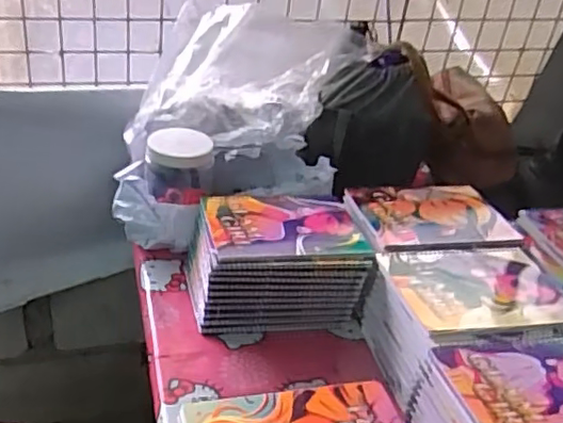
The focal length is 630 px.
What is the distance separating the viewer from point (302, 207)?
2.882 ft

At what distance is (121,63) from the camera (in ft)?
3.441

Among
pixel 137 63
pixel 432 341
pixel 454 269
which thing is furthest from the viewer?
pixel 137 63

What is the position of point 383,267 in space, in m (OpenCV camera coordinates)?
(0.121, 0.070, 0.778)

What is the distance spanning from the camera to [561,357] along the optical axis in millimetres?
674

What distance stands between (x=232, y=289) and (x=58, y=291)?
0.523 meters

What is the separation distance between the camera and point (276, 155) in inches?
38.73

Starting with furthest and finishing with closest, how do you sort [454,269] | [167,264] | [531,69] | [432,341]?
[531,69]
[167,264]
[454,269]
[432,341]

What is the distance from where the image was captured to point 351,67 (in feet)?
3.529

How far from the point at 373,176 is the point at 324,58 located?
221 mm

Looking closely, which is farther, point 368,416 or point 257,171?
point 257,171

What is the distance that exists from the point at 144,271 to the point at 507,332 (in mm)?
475

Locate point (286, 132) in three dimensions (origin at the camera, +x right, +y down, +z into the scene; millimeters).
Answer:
(5, -122, 1004)

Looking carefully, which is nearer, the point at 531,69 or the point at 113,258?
the point at 113,258

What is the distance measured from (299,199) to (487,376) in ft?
1.186

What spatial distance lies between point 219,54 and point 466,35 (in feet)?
1.710

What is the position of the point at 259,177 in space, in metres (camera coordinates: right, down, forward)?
(-0.036, -0.051, 0.981)

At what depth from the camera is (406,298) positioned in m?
0.733

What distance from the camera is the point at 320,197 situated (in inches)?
36.05

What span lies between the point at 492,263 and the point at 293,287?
24.5 cm

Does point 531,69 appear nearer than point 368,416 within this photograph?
No

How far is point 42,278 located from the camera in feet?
3.691

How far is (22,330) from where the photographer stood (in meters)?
1.207
